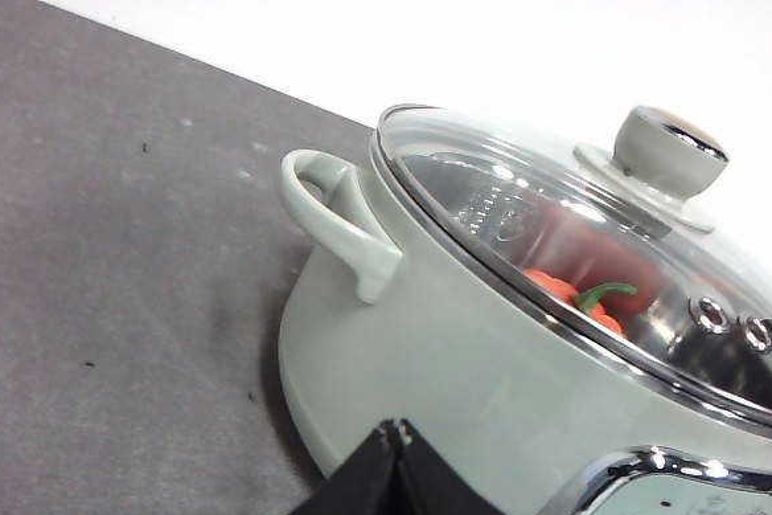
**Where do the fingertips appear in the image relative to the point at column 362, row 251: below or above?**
below

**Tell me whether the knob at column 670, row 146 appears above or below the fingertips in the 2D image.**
above

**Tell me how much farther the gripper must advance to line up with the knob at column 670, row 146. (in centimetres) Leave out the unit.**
13.8

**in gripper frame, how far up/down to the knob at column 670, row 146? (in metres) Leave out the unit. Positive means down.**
-0.052

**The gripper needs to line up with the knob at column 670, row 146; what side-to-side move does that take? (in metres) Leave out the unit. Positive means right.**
+0.112

